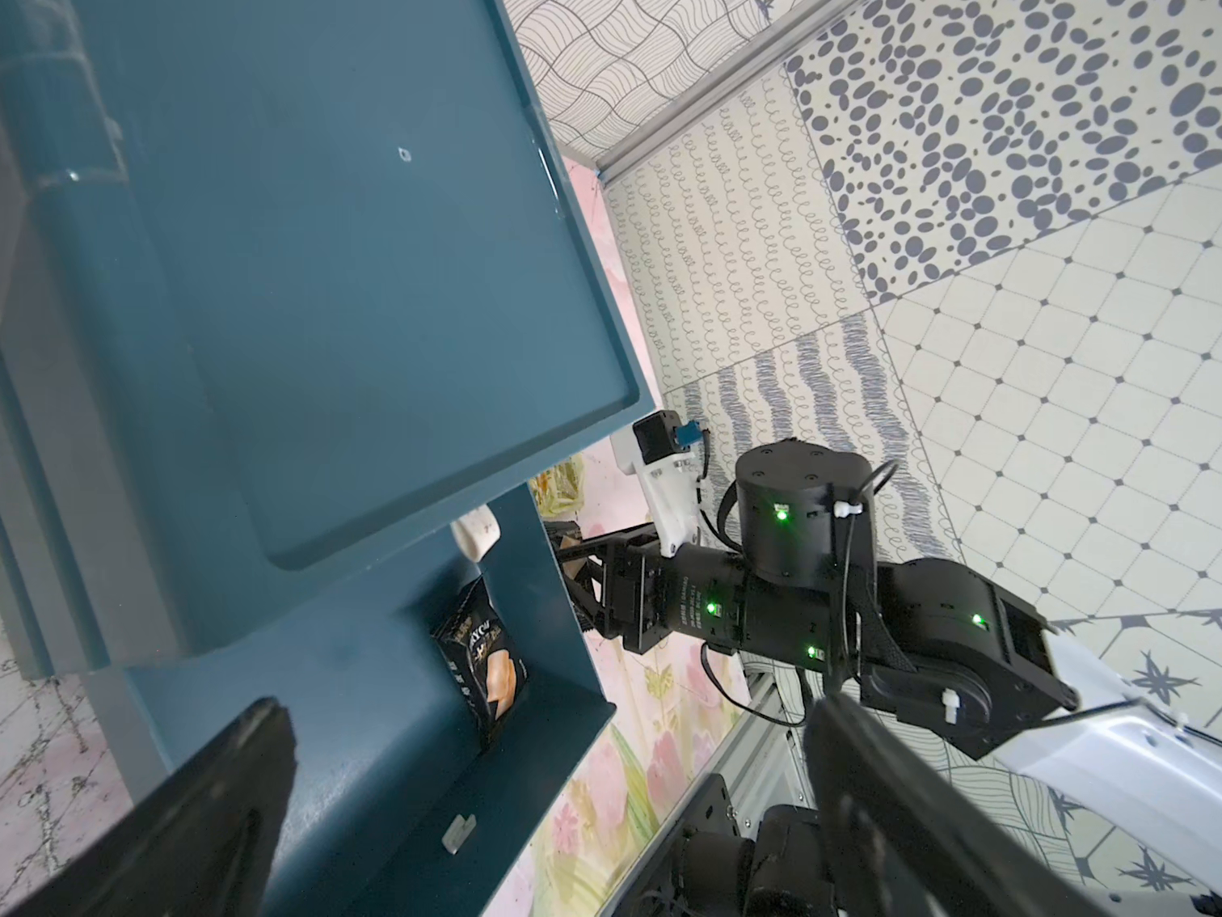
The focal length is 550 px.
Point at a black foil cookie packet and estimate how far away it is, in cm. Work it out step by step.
Pixel: (484, 662)
Opposite edges: (454, 675), (513, 649)
Apparent size = sqrt((513 - 454)^2 + (675 - 649)^2) = 64 px
True size: about 4.2 cm
Depth = focal length * true size / apparent size = 550 * 4.2 / 64 = 36.1 cm
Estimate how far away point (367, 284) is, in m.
0.146
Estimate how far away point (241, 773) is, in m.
0.079
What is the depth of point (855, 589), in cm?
29.3
